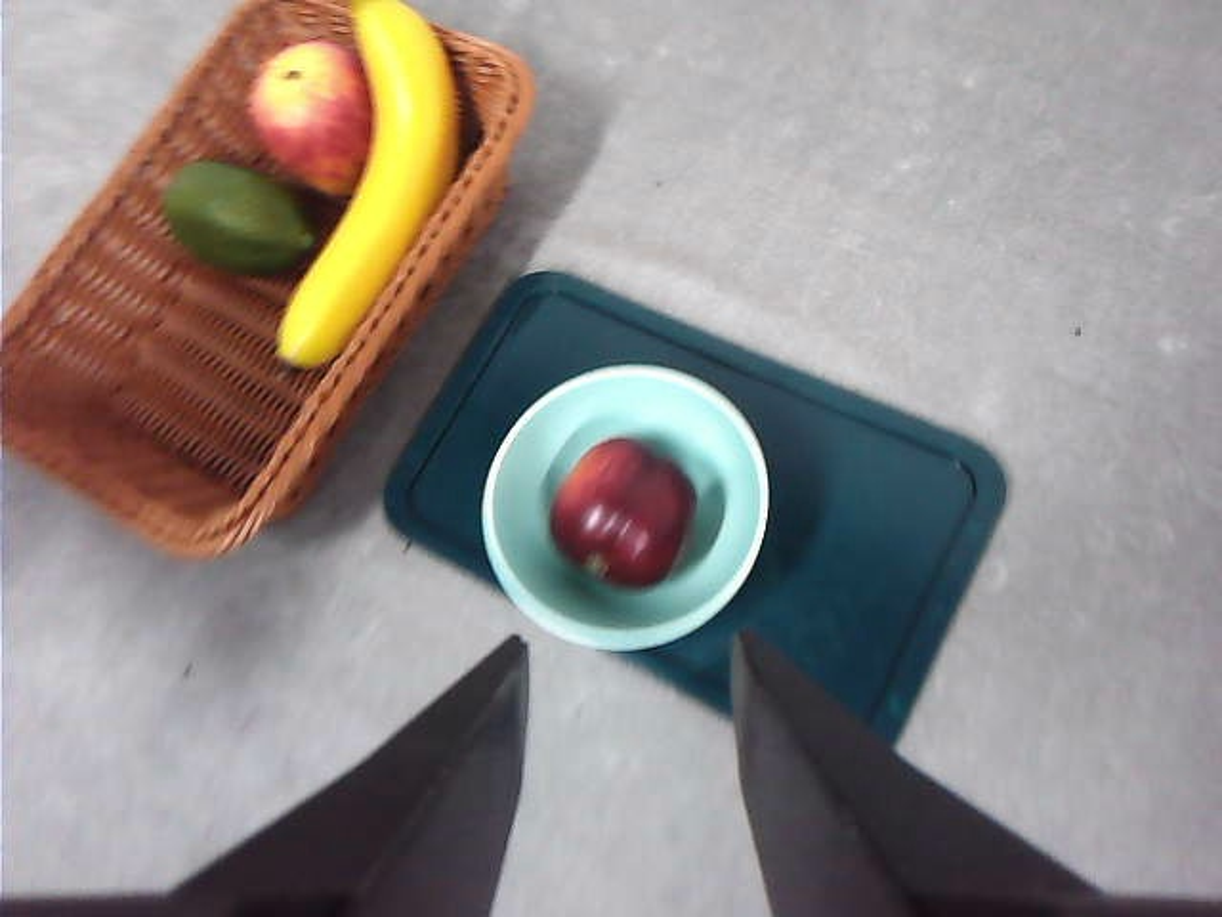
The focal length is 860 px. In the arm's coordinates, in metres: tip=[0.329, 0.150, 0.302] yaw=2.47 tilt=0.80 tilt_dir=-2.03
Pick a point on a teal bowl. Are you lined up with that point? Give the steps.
Teal bowl: at (726, 541)
Where the gripper would land if it went straight down: (756, 775)
Gap right in the image ≈ -0.005 m
Gap up in the image ≈ 0.092 m
Image right, in the arm's axes = (cos(yaw), sin(yaw)) = (cos(2.47), sin(2.47)) = (-0.783, 0.622)
Image up, in the arm's axes = (-sin(yaw), cos(yaw)) = (-0.622, -0.783)
Move = gap right * image right + gap up * image up = -0.005 * (-0.783, 0.622) + 0.092 * (-0.622, -0.783) = (-0.053, -0.075) m
Goal = tip + move = (0.329, 0.150) + (-0.053, -0.075) = (0.276, 0.075) m
Distance to move = sqrt((-0.053)^2 + (-0.075)^2) = 0.092 m
Lined up (within 0.02 m)? 0.092 >= 0.02, so no
